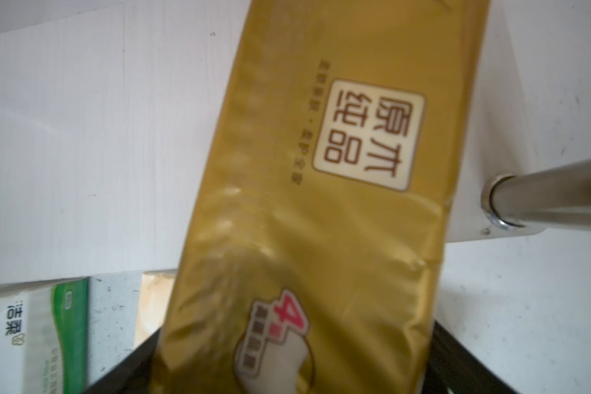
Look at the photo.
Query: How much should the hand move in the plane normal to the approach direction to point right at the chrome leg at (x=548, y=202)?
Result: Right: 11.3 cm, then up: 4.1 cm.
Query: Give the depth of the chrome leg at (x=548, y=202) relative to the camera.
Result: 9.8 cm.
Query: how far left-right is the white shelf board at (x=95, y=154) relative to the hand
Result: Left: 15.5 cm.
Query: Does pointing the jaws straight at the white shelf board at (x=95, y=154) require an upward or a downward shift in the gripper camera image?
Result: Up.
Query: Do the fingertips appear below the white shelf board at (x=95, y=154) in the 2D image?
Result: Yes.
